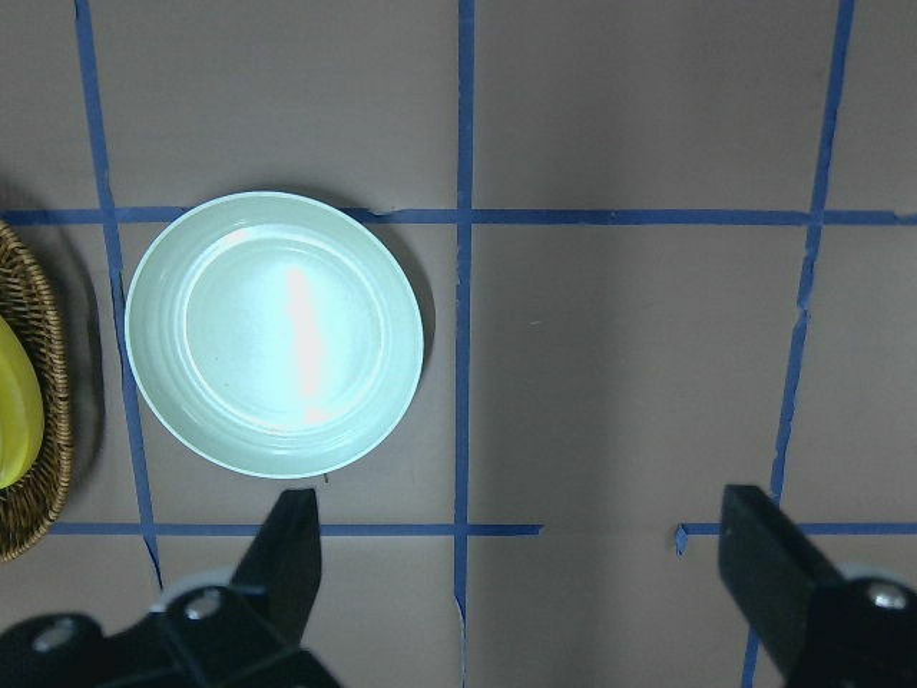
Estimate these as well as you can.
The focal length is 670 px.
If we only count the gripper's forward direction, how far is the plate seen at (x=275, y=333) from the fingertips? 30.6cm
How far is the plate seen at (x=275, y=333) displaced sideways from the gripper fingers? Left: 15.3cm
